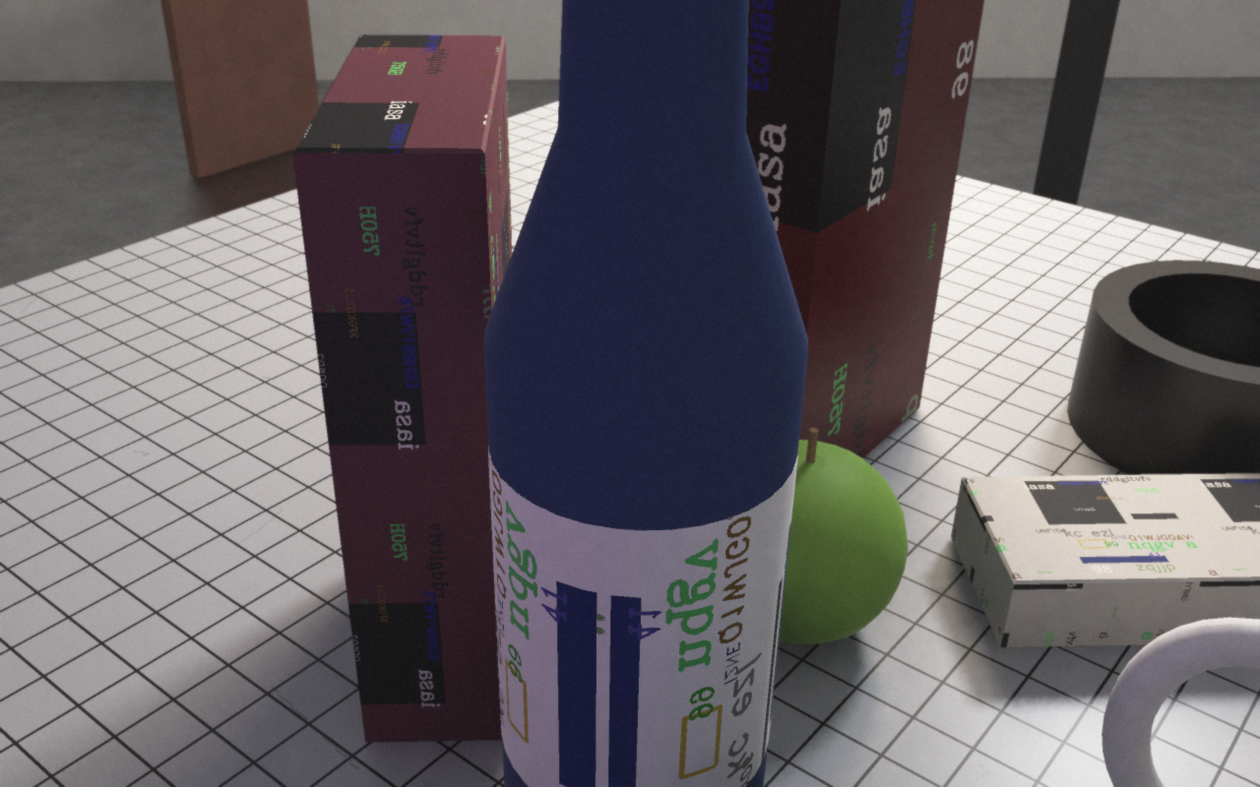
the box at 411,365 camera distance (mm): 269
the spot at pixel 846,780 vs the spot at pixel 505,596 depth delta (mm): 74
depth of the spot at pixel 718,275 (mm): 203
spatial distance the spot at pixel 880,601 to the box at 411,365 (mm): 151
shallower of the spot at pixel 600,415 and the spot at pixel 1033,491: spot at pixel 600,415
